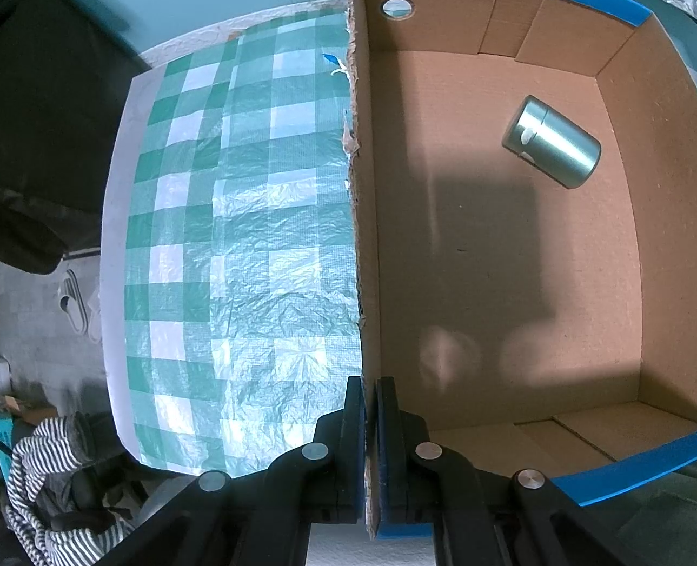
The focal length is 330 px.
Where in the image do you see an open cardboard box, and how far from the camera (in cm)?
[623,237], 19.3 cm

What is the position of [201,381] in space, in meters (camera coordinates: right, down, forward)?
(-0.109, 0.071, 0.219)

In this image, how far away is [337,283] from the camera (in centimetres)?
21.3

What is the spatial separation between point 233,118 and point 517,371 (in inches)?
11.18

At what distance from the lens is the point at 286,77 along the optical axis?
9.03 inches

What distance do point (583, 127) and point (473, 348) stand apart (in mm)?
208

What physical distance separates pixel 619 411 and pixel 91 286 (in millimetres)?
1506

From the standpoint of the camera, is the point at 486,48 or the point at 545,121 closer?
the point at 545,121

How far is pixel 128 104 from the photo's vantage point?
0.249 meters

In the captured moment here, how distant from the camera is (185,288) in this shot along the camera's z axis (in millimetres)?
225

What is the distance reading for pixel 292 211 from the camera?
220mm

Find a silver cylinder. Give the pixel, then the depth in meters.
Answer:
(552, 142), 0.170 meters

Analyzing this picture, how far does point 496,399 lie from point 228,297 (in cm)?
19.6

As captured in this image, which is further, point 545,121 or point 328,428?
point 545,121

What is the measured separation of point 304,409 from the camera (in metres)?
0.209

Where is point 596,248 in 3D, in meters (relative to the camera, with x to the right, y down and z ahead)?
(0.184, -0.028, 0.195)

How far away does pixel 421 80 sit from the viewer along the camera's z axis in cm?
21.7

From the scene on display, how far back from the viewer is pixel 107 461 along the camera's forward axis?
2.158 ft

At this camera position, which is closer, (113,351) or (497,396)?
(497,396)
